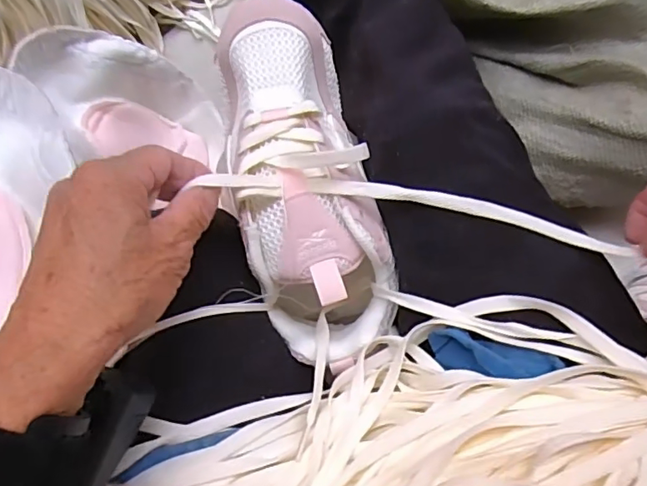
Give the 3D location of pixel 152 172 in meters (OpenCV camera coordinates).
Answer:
(-0.080, -0.033, 0.259)

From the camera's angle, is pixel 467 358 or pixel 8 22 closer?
pixel 467 358

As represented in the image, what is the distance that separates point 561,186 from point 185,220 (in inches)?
16.32

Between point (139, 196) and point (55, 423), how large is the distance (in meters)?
0.10

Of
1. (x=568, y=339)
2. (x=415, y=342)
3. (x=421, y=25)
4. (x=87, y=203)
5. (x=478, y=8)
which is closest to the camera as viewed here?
(x=87, y=203)

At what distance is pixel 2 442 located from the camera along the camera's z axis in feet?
0.61

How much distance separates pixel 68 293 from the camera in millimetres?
212

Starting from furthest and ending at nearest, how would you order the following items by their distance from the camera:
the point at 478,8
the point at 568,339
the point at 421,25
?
the point at 478,8
the point at 421,25
the point at 568,339

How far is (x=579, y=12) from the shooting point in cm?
48.3

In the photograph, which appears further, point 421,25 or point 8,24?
point 8,24

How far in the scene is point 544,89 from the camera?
0.53 meters

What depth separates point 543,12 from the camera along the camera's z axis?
0.49 meters

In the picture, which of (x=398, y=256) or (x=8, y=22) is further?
(x=8, y=22)

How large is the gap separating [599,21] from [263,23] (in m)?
0.33

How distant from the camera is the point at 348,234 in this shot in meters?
0.31

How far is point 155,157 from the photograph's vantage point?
0.860 feet

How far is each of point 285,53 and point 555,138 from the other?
307 millimetres

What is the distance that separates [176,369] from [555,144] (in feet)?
1.32

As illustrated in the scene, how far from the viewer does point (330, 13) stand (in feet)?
1.74

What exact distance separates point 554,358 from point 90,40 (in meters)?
0.39

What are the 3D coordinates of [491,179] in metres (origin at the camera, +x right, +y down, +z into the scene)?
(0.095, -0.036, 0.310)

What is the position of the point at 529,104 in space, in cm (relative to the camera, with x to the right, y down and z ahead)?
(19.9, -13.3, 52.5)

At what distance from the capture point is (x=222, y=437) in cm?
28.3
